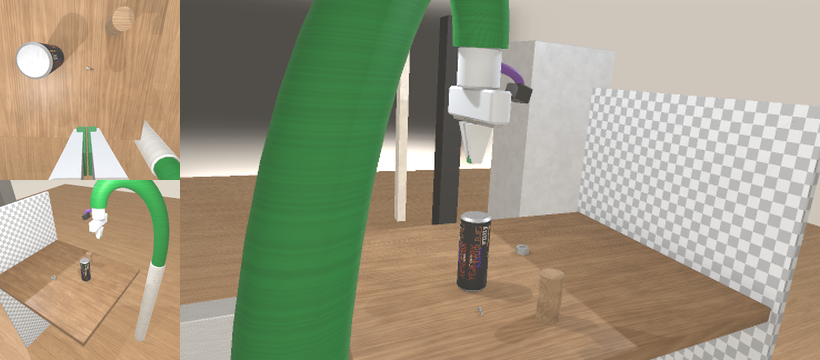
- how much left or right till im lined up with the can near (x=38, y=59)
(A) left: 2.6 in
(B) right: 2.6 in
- A
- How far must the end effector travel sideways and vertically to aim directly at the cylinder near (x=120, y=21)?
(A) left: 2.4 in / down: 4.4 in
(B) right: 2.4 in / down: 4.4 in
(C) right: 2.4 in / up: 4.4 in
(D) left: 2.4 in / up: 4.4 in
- C
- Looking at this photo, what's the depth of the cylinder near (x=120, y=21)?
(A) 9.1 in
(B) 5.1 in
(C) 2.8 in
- A
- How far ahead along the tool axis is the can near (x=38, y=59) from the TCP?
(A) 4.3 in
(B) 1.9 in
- A
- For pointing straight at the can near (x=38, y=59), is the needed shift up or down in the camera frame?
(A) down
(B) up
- B
